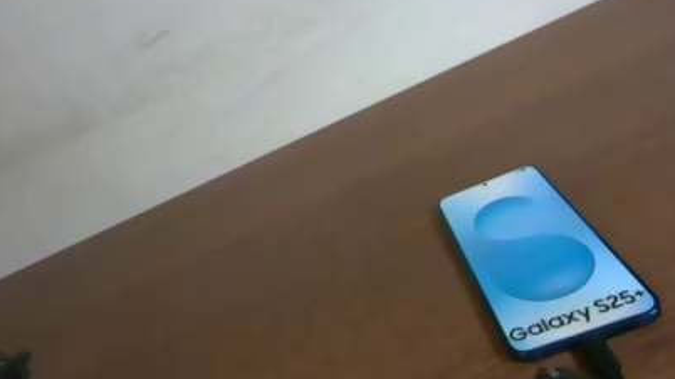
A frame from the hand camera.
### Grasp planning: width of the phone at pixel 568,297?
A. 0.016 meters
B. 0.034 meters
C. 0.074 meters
C

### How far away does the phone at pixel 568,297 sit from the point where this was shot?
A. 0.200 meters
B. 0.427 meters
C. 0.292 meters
C

